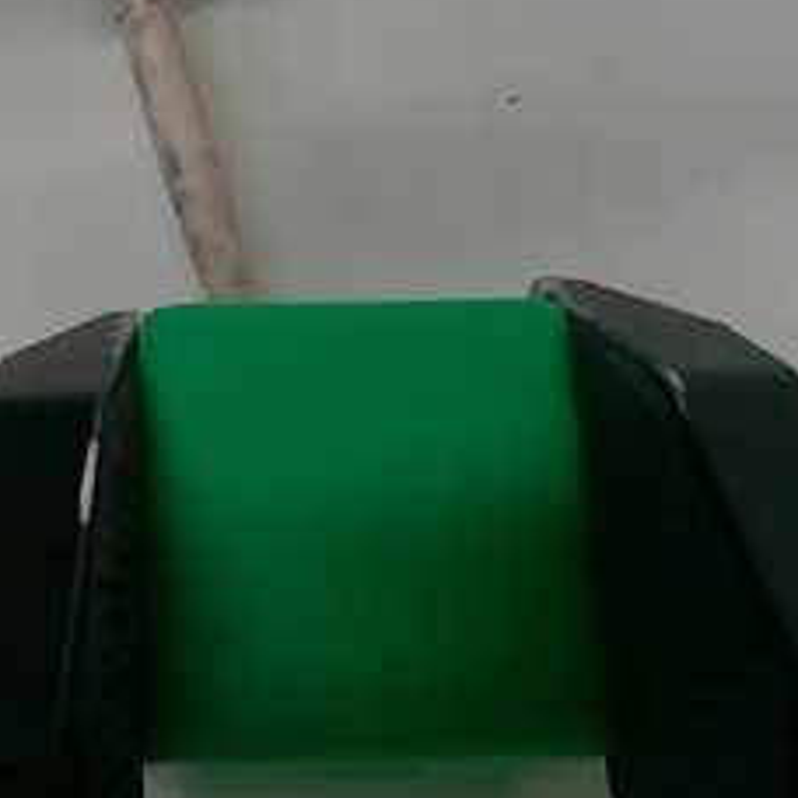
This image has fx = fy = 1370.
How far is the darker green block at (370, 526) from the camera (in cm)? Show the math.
Actual size ≈ 2.8 cm
Endpoints: (365, 301), (377, 759)
Apparent size = sqrt((377 - 365)^2 + (759 - 301)^2) = 458 px
Distance from the camera = focal length * actual size / apparent size = 1370 * 2.8 / 458 = 8.4 cm
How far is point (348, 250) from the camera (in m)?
0.121
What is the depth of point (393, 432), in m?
0.085
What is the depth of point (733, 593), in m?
0.064
